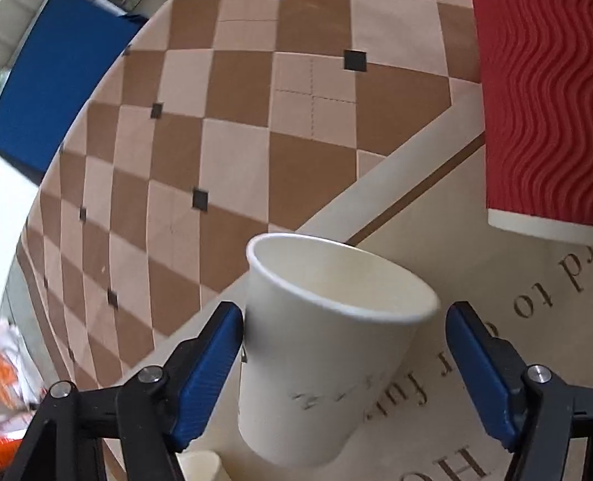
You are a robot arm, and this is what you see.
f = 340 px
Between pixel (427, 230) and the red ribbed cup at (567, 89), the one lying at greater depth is pixel (427, 230).
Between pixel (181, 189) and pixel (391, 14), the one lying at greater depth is pixel (181, 189).
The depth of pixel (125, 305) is 0.249 metres.
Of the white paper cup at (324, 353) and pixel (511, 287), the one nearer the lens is the white paper cup at (324, 353).
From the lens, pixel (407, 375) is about 0.160 metres away.
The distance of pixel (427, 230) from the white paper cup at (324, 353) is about 0.085 metres.
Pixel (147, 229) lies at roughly 0.234 metres from the camera.
